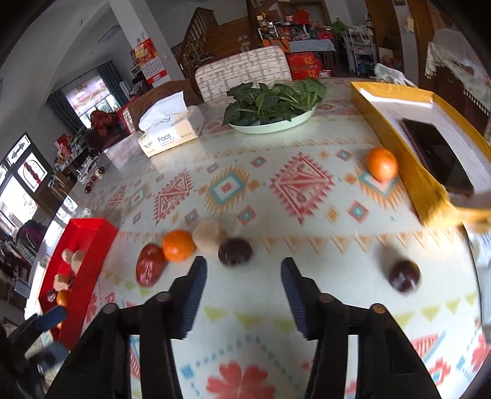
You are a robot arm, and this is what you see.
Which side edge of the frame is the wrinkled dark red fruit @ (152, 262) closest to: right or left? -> left
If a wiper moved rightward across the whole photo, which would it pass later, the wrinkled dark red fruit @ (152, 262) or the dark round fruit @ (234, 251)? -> the dark round fruit
